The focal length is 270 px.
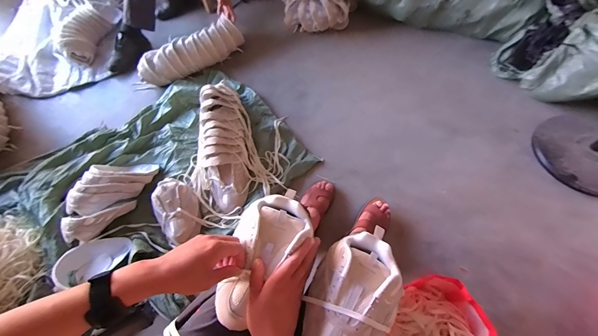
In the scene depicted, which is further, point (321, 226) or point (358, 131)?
point (358, 131)

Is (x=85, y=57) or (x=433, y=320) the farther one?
(x=85, y=57)

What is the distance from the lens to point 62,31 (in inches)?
49.23

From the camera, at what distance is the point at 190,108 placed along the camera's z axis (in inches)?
48.22

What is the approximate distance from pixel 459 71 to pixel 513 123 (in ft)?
1.216

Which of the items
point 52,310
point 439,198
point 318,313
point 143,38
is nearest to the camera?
point 52,310

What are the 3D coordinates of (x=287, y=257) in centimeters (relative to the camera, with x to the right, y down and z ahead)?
(-1.8, 14.6, 44.3)

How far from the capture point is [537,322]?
857 mm

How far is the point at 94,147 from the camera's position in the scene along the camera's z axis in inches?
42.01

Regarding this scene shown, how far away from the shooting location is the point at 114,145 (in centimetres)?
106.9

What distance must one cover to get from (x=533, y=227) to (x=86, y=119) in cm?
182.9

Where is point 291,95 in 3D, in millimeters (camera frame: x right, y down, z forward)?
(-37, -355, 1324)

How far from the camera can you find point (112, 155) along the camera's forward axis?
3.452 feet

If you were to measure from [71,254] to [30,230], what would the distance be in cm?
20.4

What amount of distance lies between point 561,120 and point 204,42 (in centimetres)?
164.4

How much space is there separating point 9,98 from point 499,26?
2.302 metres

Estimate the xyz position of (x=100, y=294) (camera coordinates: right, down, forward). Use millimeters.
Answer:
(-241, 154, 330)

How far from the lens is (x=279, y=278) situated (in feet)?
1.385

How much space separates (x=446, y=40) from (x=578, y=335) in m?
1.385

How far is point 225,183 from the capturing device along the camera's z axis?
1.008 meters

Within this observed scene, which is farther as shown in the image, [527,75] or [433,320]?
[527,75]

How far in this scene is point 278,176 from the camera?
1.069 metres

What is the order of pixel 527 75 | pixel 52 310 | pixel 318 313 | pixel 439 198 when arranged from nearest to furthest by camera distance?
pixel 52 310, pixel 318 313, pixel 439 198, pixel 527 75
